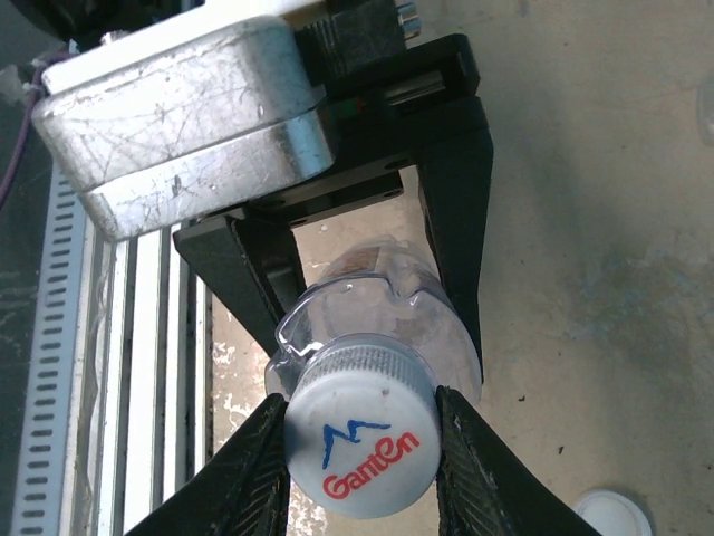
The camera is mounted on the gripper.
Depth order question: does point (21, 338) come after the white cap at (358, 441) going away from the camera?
yes
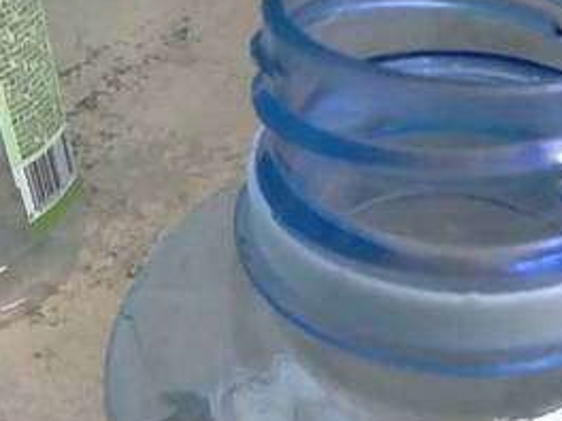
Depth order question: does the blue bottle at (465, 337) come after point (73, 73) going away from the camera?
no
